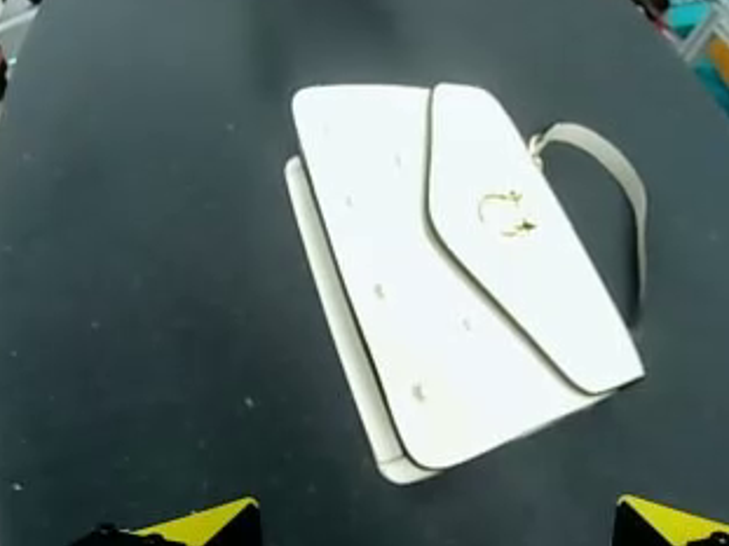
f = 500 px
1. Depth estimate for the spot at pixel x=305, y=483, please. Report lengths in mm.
217 mm.
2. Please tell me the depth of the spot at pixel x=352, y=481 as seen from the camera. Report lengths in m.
0.220 m.
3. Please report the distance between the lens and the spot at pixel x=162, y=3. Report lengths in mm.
391 mm.
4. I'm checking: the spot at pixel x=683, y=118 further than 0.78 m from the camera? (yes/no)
No.
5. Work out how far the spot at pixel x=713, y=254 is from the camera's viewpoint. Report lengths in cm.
31.9 cm.
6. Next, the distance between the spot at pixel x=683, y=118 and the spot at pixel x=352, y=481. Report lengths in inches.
17.6 in.
